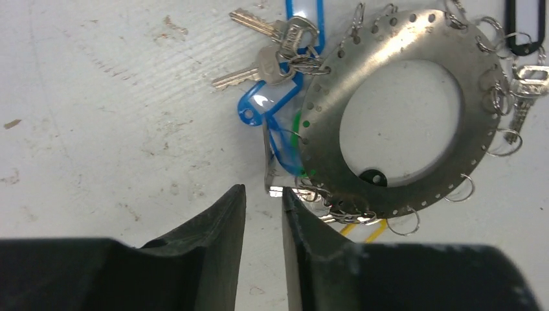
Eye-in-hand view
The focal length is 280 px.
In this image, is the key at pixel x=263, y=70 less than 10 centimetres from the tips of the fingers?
Yes
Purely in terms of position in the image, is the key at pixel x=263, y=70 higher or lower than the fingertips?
Higher
